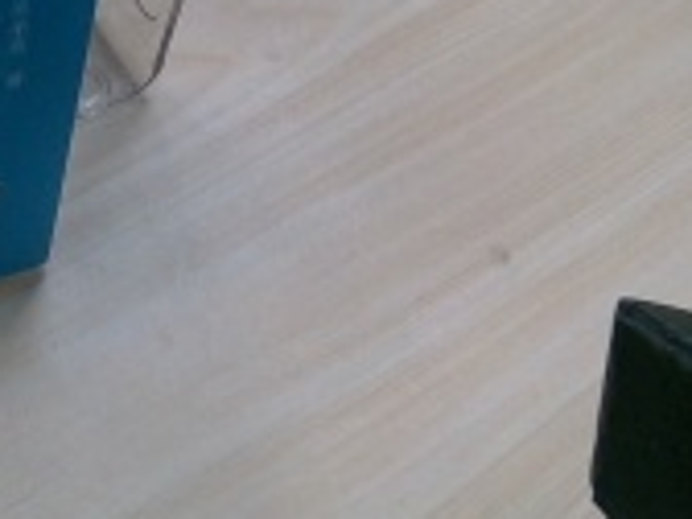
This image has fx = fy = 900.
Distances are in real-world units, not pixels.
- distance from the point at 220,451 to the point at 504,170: 0.122 m
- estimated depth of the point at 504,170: 0.274 m
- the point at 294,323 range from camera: 0.229 m
